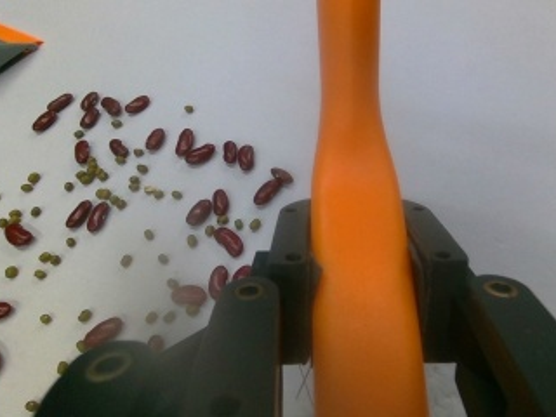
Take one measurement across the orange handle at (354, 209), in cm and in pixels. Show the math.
Real size ≈ 2.1 cm
Edges: (311, 212), (401, 206)
Size in the image = sqrt((401 - 311)^2 + (212 - 206)^2) = 90 px
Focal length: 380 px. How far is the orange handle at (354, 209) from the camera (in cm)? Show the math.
Depth = focal length * real size / size in the image = 380 * 2.1 / 90 = 8.9 cm
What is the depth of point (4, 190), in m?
0.205
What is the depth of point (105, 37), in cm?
26.4
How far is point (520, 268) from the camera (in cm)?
15.6
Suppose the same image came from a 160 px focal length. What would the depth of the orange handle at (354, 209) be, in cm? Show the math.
Depth = focal length * real size / size in the image = 160 * 2.1 / 90 = 3.7 cm
